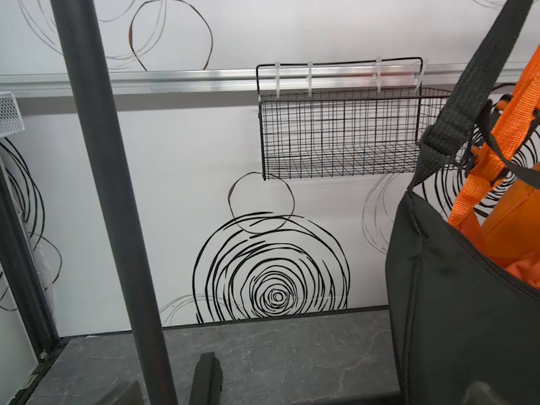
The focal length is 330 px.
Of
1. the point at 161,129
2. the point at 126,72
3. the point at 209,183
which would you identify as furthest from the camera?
the point at 209,183

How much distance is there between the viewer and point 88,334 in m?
0.69

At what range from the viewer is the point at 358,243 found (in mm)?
654

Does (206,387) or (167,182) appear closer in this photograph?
(206,387)

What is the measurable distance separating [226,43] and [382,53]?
0.825 ft

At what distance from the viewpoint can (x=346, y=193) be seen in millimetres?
620

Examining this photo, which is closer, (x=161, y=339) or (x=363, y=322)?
(x=161, y=339)

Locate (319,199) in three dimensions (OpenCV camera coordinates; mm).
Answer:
(95, -5, 624)

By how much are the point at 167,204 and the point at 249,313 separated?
10.33 inches

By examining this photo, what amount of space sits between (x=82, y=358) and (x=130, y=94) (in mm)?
422

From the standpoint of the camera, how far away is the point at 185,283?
67.0cm

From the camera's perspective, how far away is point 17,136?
22.71 inches

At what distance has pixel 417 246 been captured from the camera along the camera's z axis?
0.904 ft

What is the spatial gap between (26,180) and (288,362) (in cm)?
52.5

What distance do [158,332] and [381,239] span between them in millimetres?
485

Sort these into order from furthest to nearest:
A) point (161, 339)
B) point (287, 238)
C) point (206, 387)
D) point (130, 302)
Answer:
point (287, 238) → point (206, 387) → point (161, 339) → point (130, 302)

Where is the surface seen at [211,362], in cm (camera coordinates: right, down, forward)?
(-8.5, 22.6, 51.1)

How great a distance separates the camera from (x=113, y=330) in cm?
68.7

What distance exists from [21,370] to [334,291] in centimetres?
57.5

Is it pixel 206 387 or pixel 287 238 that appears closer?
pixel 206 387

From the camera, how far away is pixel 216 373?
51.2 cm

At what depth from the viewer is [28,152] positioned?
0.59m

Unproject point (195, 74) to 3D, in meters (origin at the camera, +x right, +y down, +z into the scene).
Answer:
(-0.108, -0.178, 0.509)
